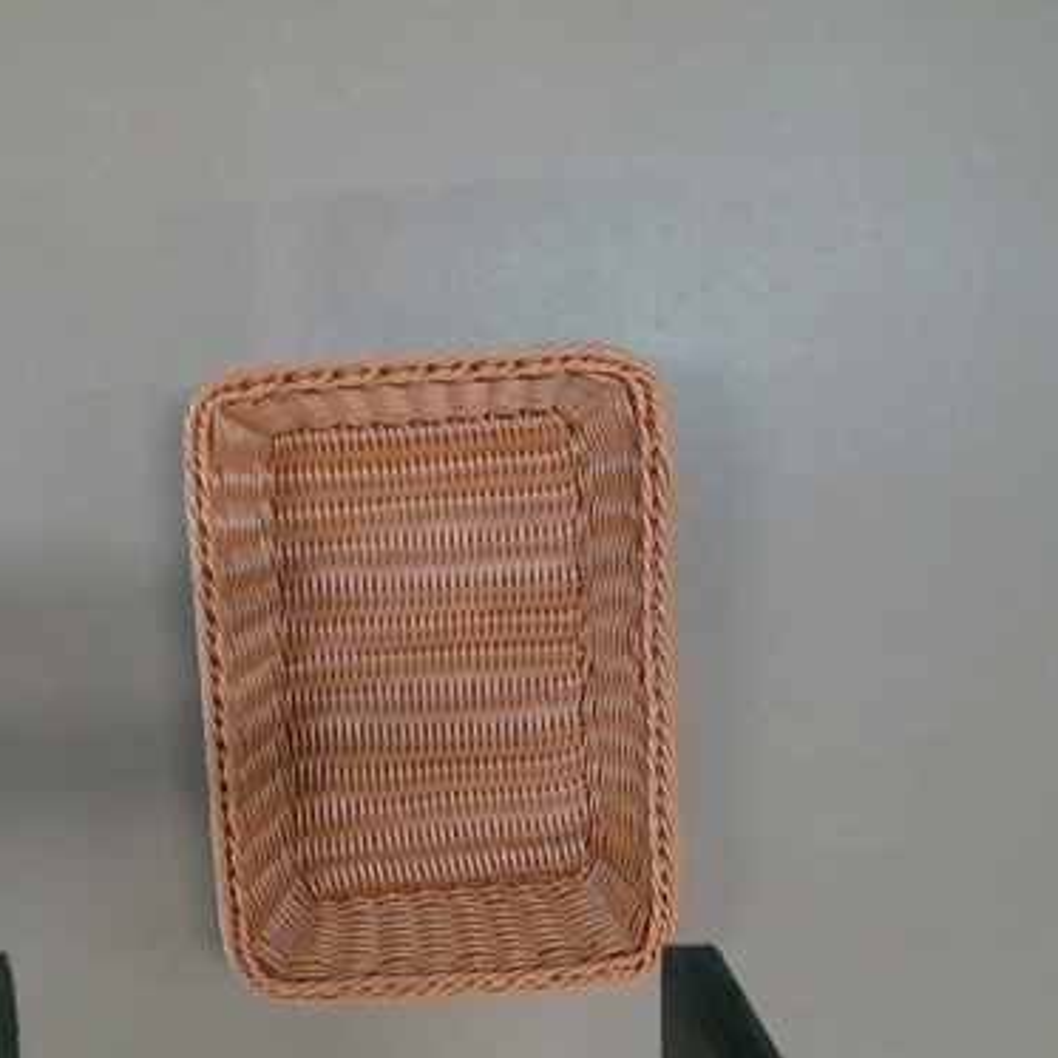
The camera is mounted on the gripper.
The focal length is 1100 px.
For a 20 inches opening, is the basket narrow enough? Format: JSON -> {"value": true}
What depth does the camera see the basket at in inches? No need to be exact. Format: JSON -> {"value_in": 24}
